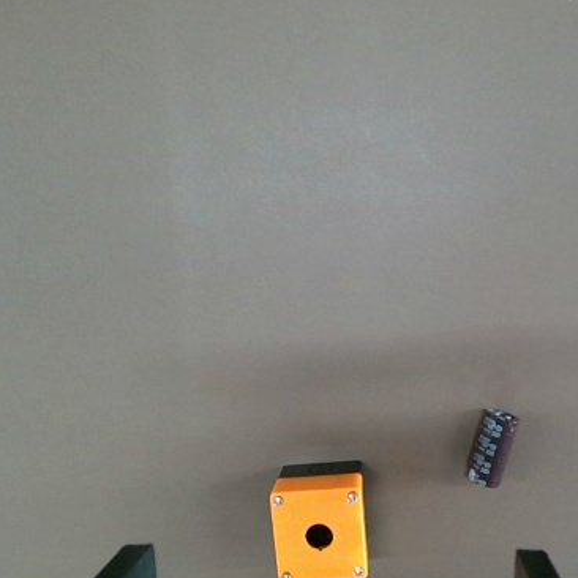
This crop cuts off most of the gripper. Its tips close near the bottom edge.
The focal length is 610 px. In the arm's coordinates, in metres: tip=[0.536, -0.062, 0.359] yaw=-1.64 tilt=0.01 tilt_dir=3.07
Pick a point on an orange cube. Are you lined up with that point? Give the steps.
Orange cube: pixel (316, 534)
Going straight down, the gripper lands at: (364, 358)
Error right in the picture ≈ -0.041 m
Error up in the picture ≈ -0.135 m
Picture right, in the arm's axes = (cos(yaw), sin(yaw)) = (cos(-1.64), sin(-1.64)) = (-0.069, -0.998)
Picture up, in the arm's axes = (-sin(yaw), cos(yaw)) = (0.998, -0.069)
Move = error right · picture right + error up · picture up = -0.041 · (-0.069, -0.998) + (-0.135) · (0.998, -0.069) = (-0.132, 0.050) m
New position = tip + move = (0.536, -0.062) + (-0.132, 0.050) = (0.404, -0.012) m
Distance to move = √((-0.132)² + 0.050²) = 0.141 m
Lined up (within 0.02 m)? 0.141 ≥ 0.02, so no
